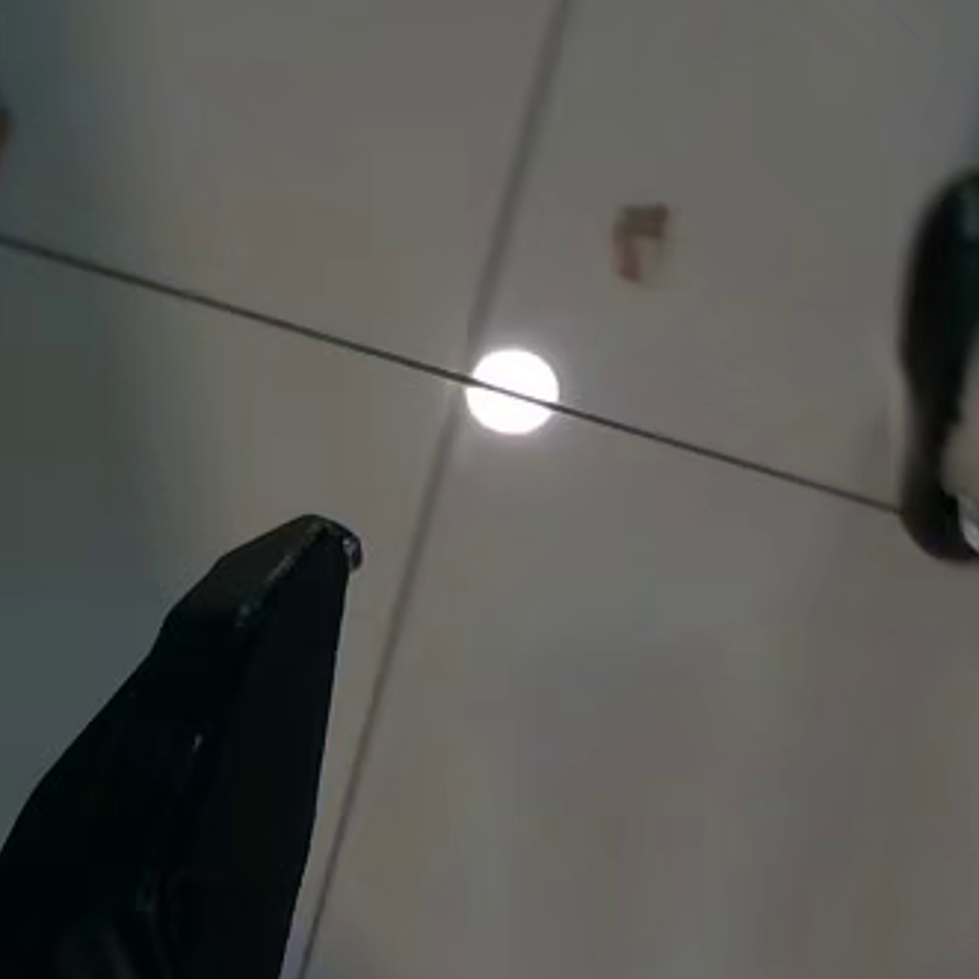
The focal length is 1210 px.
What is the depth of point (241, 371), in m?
0.65
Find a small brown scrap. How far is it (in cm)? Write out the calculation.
Position in the image: (643, 241)
Opposite edges: (641, 205), (641, 282)
Apparent span = 282 − 205 = 77 px
Real span ≈ 3.9 cm
Depth = focal length × real span ÷ apparent span = 1210 × 3.9 ÷ 77 = 61.3 cm
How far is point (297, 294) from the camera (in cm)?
63.3
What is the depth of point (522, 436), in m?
0.65
